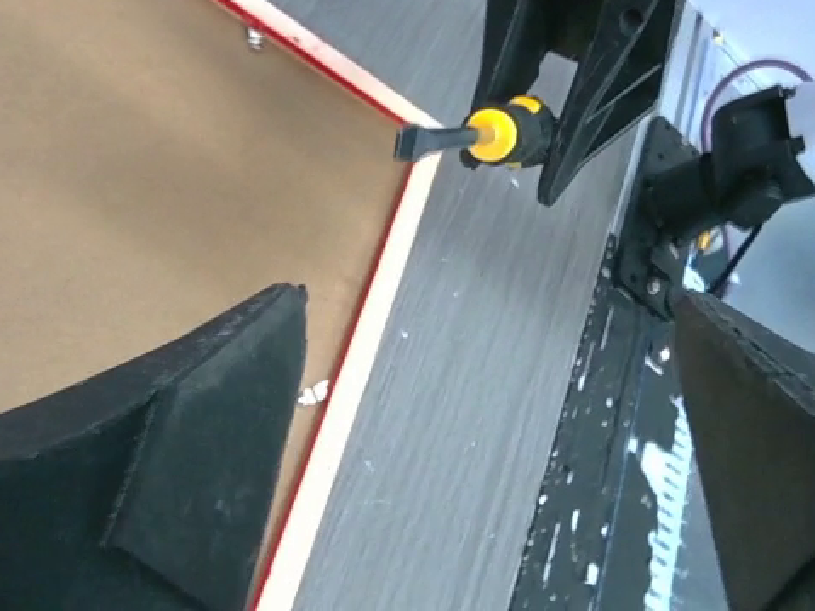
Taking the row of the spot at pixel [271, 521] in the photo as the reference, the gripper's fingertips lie above it.
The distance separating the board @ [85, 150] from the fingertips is 0.281 m.
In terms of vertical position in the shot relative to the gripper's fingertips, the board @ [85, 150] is further up.
